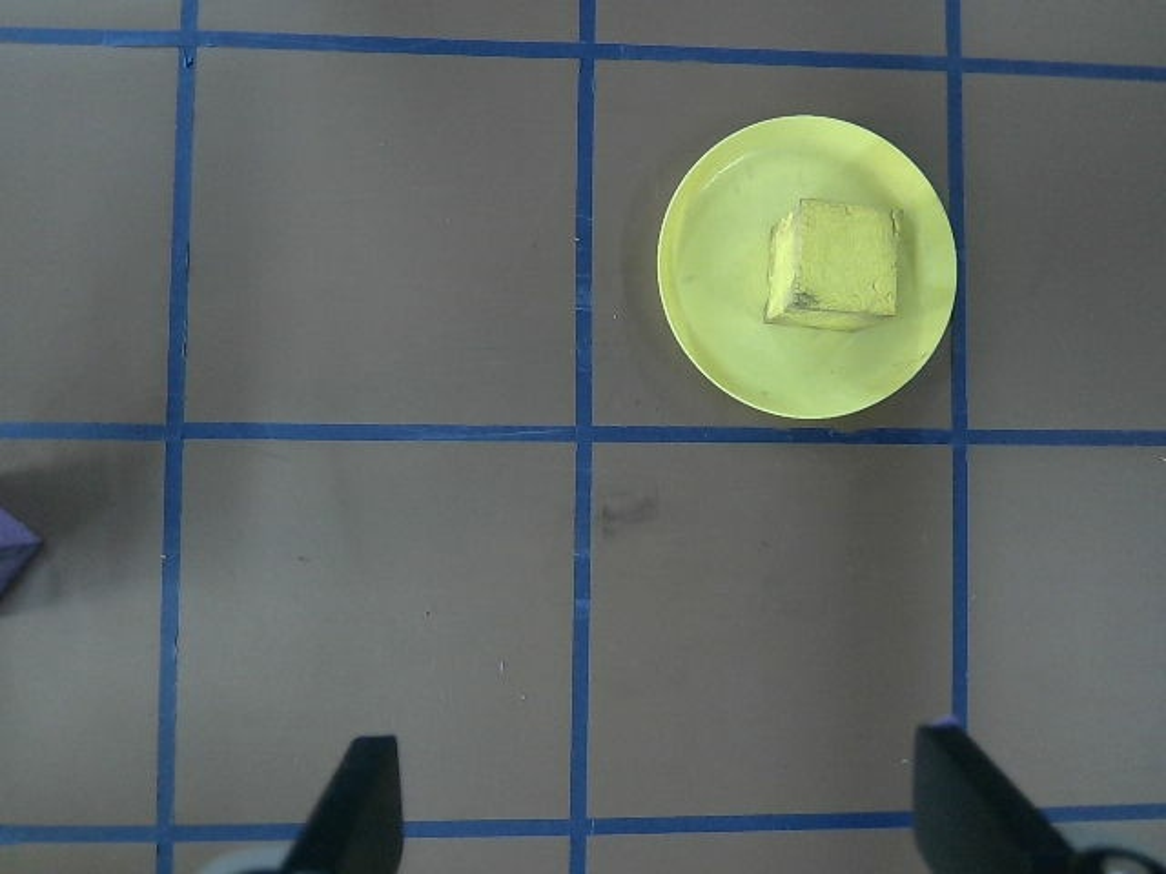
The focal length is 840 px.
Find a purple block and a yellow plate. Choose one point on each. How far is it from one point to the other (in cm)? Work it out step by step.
Purple block: pixel (19, 541), depth ≈ 47.5 cm
Yellow plate: pixel (791, 372), depth ≈ 52.1 cm
Offset in the image plane ≈ 45.9 cm
Depth offset = 52.1 - 47.5 = 4.6 cm
Straight-line distance = √(offset in the image plane² + depth offset²) = √(45.9² + 4.6²) = 46.1 cm
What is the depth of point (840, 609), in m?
0.523
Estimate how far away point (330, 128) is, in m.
0.510
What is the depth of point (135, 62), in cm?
50.3
